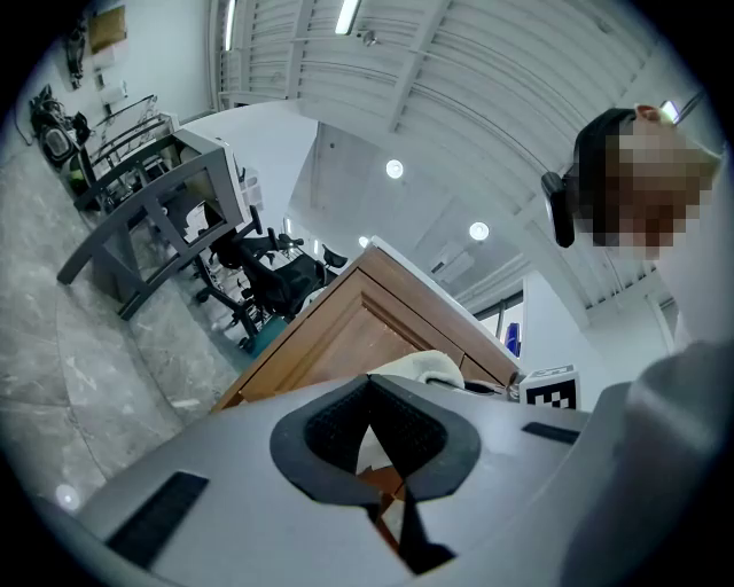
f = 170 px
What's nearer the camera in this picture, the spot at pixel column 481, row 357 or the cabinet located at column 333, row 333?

The cabinet located at column 333, row 333.

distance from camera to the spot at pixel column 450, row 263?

Approximately 5.757 metres.

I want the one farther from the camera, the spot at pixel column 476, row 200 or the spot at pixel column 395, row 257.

The spot at pixel column 476, row 200.

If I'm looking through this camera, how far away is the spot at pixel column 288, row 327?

Approximately 0.250 metres.

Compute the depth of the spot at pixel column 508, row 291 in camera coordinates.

Approximately 4.298 metres.

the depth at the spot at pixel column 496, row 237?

Approximately 4.155 metres.

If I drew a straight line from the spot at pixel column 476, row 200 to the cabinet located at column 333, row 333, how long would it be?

Approximately 2.392 metres.

